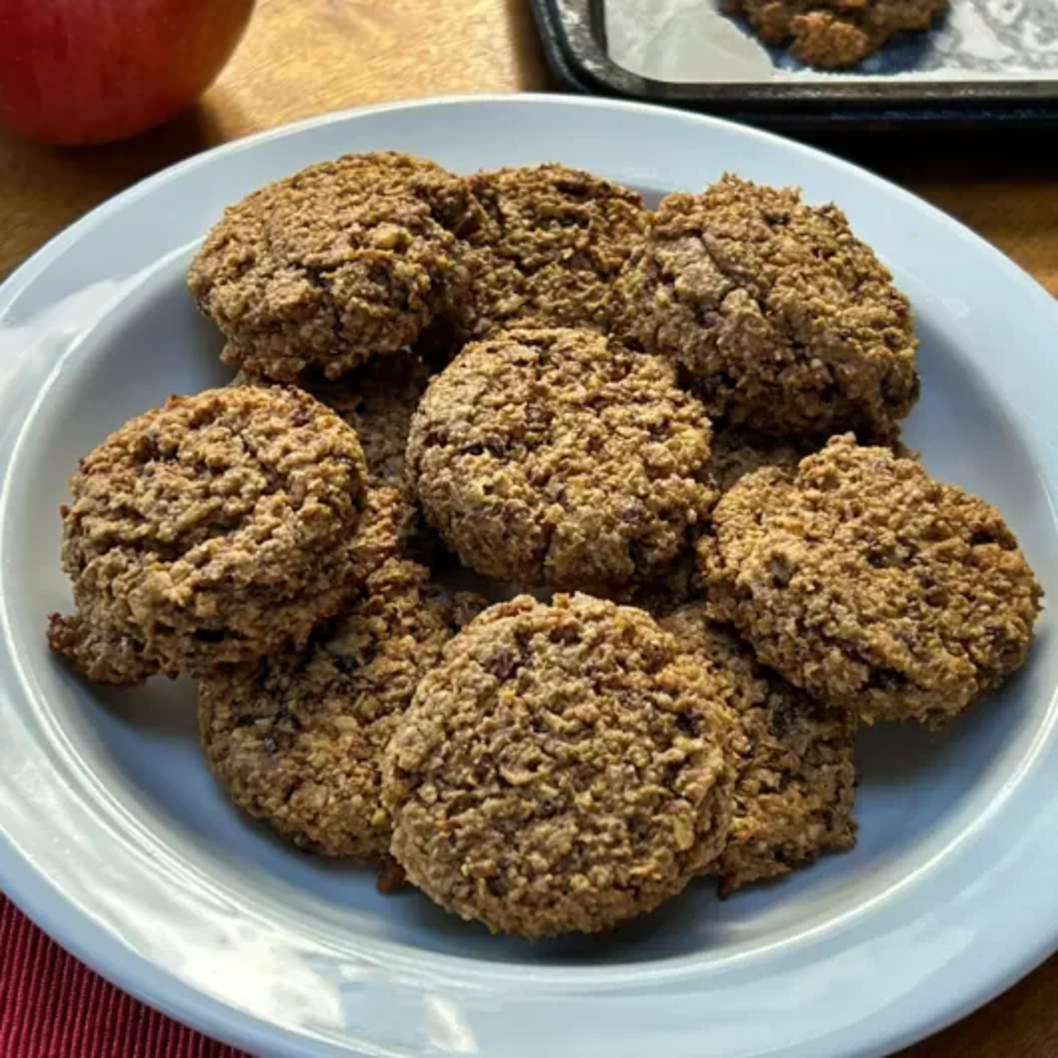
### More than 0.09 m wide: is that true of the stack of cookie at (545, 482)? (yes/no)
yes

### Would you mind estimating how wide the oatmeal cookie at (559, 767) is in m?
Approximately 0.068 m.

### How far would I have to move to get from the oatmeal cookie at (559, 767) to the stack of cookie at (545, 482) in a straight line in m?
Close to 0.072 m.

